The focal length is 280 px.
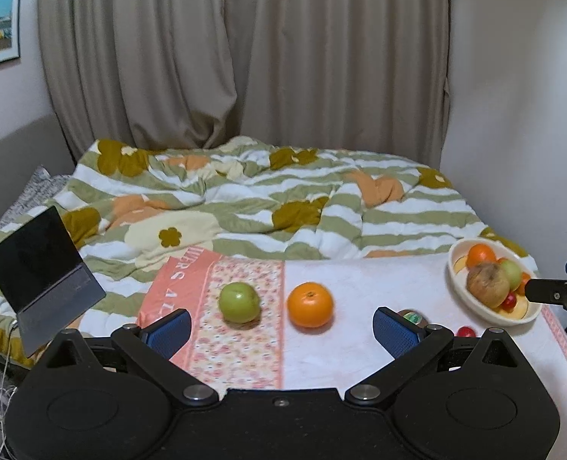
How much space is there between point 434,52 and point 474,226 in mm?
956

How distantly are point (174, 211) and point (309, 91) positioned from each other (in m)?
0.925

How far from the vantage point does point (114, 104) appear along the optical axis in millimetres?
1182

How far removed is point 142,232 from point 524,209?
51.65 inches

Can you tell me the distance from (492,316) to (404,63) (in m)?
1.379

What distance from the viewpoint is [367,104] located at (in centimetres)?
134.2

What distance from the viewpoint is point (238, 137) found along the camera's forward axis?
1.375m

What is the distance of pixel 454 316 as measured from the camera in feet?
1.130

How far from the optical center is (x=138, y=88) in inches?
44.62

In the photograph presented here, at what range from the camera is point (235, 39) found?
44.18 inches

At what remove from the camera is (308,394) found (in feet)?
0.198

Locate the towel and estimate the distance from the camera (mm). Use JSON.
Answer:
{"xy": [358, 346], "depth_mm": 318}

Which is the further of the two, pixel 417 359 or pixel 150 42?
pixel 150 42

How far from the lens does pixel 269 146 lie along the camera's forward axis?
1.344 meters

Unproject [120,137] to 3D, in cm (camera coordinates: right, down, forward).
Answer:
(-87.8, -51.4, 129.2)

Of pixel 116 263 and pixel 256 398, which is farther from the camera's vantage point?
pixel 116 263

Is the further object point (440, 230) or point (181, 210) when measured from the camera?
point (181, 210)

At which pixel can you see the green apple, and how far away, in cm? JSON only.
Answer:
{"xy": [239, 302], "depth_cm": 32.9}

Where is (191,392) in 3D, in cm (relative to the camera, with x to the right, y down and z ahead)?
(-2.3, 4.0, 5.9)
